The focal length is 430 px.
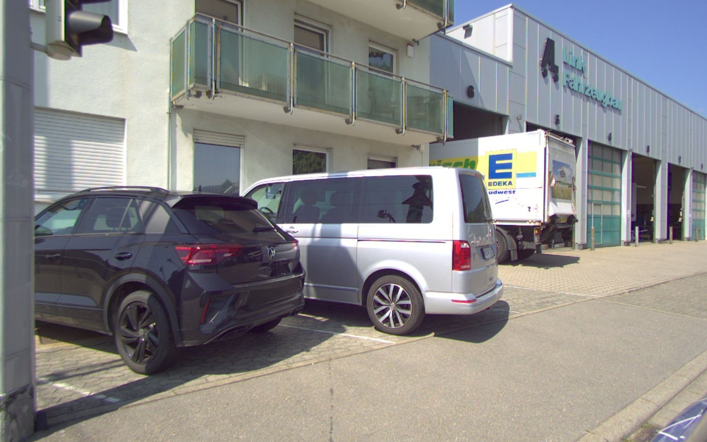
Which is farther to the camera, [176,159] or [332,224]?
[176,159]

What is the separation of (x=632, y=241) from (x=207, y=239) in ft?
82.6

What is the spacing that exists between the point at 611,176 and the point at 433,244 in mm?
20695

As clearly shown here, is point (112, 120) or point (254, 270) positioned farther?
point (112, 120)

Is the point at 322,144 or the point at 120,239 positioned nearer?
the point at 120,239

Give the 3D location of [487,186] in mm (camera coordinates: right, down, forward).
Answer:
(1711, -421, 5636)

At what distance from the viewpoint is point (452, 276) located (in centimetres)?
472

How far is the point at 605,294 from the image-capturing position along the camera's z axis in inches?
329

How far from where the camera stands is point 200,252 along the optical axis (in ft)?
11.2

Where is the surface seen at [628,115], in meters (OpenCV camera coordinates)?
(13.77, -5.09, 22.52)

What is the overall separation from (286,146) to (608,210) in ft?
60.9

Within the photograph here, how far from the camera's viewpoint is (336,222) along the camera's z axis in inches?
217

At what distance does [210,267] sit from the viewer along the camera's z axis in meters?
3.40

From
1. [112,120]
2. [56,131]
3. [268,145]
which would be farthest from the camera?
[268,145]

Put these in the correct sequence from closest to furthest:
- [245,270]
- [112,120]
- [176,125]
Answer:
1. [245,270]
2. [112,120]
3. [176,125]

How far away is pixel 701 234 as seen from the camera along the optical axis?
29.8 meters

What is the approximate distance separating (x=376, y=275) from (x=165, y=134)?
470cm

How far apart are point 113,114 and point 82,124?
0.49 metres

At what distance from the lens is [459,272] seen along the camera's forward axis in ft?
15.4

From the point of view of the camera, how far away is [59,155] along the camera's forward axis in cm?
651

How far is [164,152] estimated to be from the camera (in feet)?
24.5

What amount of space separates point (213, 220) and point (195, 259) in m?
0.50

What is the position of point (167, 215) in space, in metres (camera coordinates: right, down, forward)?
(-1.62, -0.05, 3.63)
